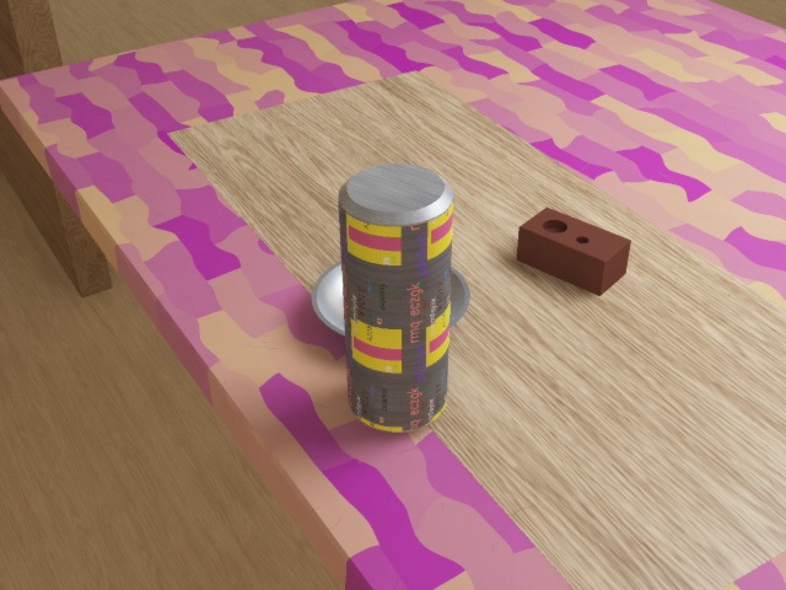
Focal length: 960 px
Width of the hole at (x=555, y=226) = 16mm
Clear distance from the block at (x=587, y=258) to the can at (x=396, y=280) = 128mm
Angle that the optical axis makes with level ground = 36°
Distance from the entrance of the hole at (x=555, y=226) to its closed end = 6mm
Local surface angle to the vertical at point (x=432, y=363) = 0°
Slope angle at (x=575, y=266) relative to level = 90°
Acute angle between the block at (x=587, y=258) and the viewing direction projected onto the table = 49°
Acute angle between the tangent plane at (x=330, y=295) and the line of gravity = 48°
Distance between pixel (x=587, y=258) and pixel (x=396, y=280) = 191mm
